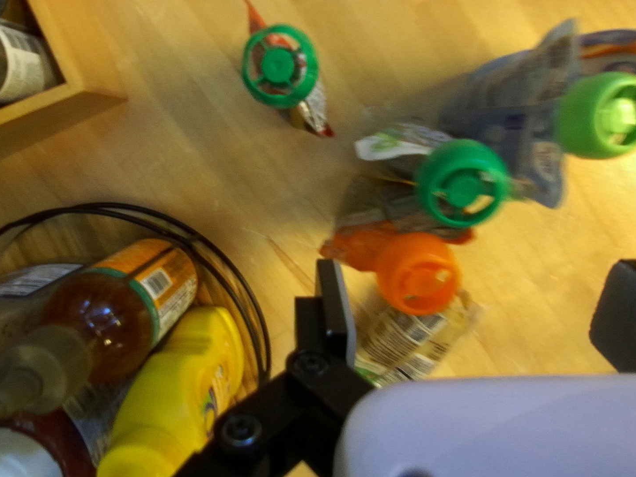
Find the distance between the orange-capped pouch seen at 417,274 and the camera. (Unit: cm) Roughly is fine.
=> 18 cm
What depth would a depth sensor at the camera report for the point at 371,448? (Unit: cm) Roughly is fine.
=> 7 cm
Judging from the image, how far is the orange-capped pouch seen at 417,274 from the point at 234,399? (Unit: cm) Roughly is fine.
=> 21 cm
